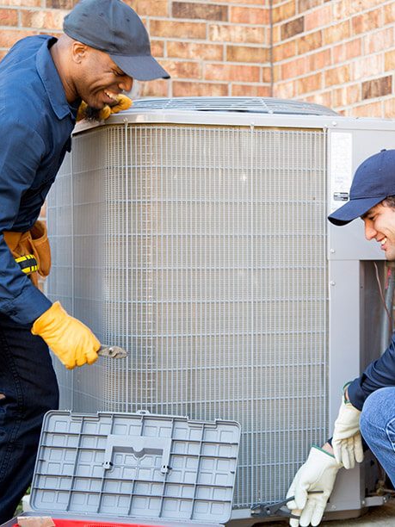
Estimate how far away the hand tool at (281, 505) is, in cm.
268.6
